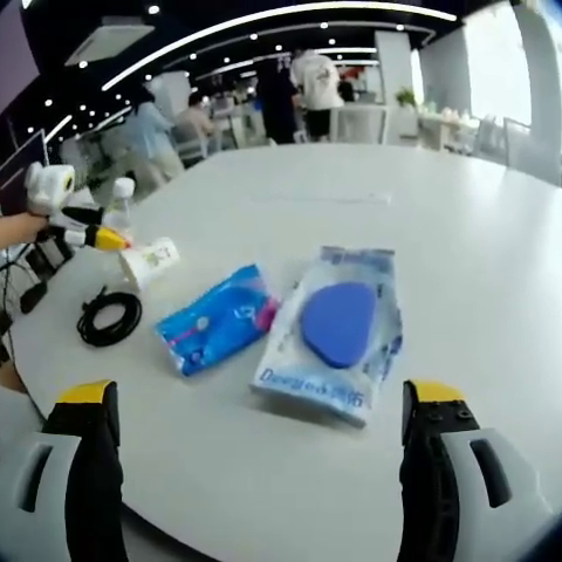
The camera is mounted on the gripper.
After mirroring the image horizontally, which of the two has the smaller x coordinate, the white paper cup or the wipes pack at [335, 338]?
the wipes pack
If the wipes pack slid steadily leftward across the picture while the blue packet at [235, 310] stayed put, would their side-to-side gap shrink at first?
yes
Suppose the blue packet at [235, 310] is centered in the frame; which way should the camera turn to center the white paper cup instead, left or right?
left
